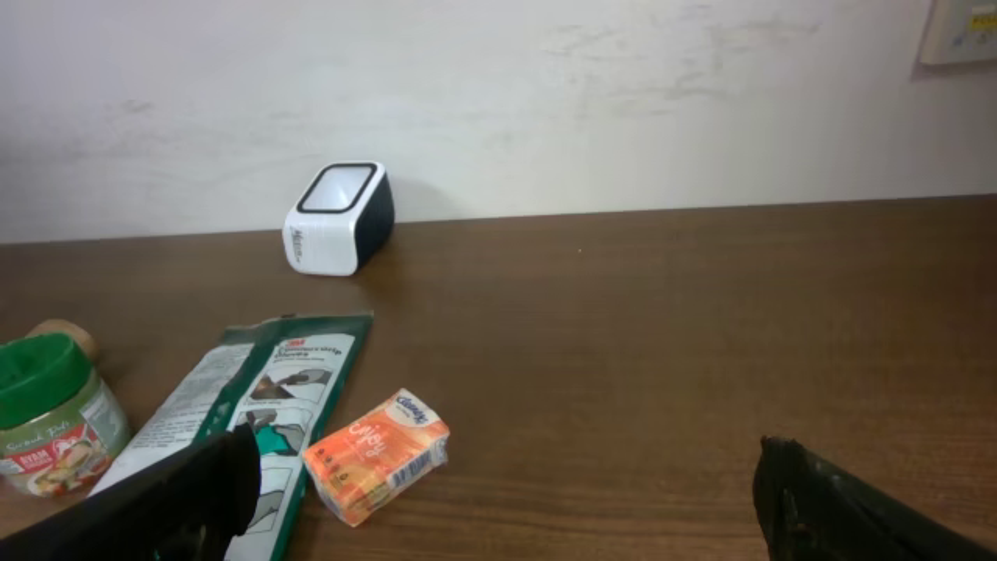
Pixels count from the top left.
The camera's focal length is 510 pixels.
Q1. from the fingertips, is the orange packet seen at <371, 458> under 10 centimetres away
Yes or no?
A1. no

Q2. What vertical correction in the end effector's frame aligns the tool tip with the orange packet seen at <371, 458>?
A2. 13.9 centimetres down

